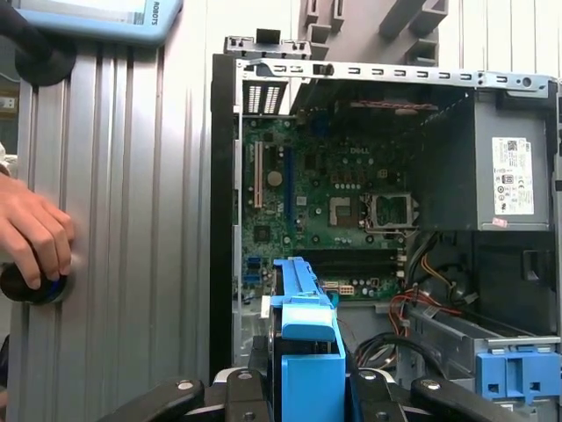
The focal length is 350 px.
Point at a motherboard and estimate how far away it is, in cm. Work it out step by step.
Pixel: (327, 200)
Edge pixels: (328, 130), (328, 292)
Apparent size = 292 - 130 = 162 px
Real size ≈ 21.7 cm
Depth = focal length * real size / apparent size = 350 * 21.7 / 162 = 46.9 cm
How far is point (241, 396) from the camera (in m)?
0.098
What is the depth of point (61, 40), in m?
0.449
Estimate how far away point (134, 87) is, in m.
0.469
